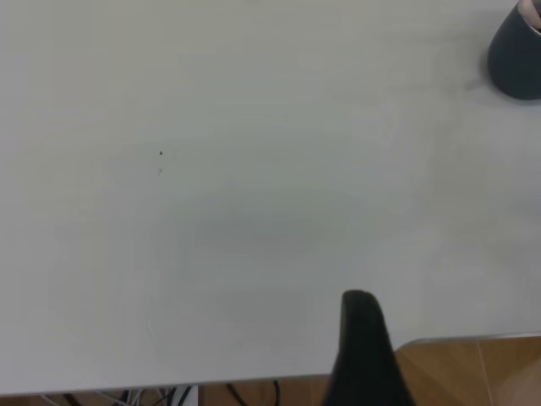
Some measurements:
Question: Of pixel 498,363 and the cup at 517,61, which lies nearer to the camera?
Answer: Going with the cup at 517,61.

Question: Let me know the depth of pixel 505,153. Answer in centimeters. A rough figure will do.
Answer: Roughly 54 cm.

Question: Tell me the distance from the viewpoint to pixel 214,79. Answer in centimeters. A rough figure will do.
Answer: That's 58 cm.

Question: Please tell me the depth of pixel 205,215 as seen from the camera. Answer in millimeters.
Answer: Roughly 512 mm.

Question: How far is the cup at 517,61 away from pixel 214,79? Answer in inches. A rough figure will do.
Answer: About 13 in, straight-line.

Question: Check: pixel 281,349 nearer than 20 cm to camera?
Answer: Nope

